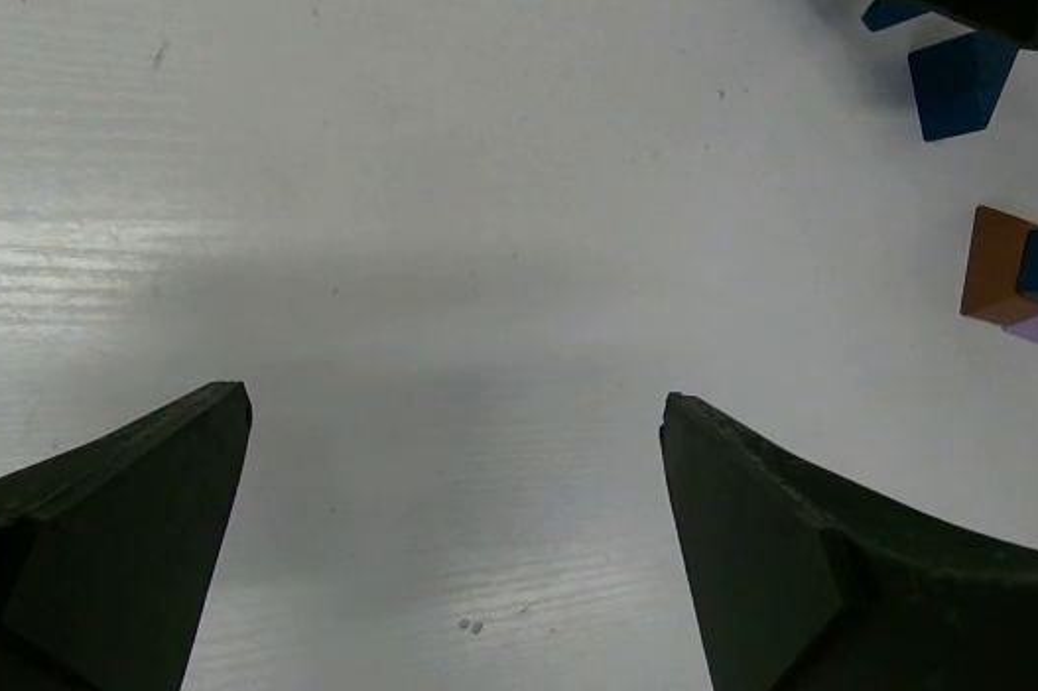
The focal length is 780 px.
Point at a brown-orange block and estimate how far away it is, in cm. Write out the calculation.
Position in the image: (999, 235)
Edges: (1002, 325), (1018, 218)
Size in the image = sqrt((1018 - 1002)^2 + (325 - 218)^2) = 108 px
Real size ≈ 5.1 cm
Distance = focal length * real size / size in the image = 780 * 5.1 / 108 = 36.8 cm
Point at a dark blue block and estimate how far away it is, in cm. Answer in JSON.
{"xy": [885, 12], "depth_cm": 29.9}
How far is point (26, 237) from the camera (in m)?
0.217
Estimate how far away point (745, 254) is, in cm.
31.1
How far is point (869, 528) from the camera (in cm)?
8.1
